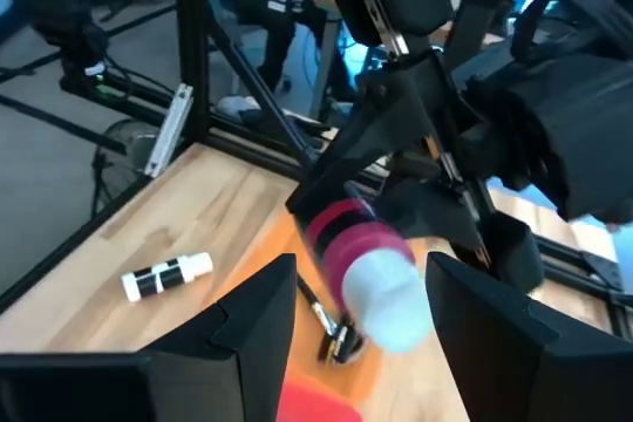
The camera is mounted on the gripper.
(1) Say whether the arm needs to shift left or right to align with the bottle near 148,281.
Solution: left
(2) by how far is the bottle near 148,281 above or below the gripper axis in the wrist cam image
(Unit: mm)
Solution: down by 176 mm
(3) Looking down the gripper's axis, how far ahead of the tips is the bottle near 148,281 in mm?
Solution: around 283 mm
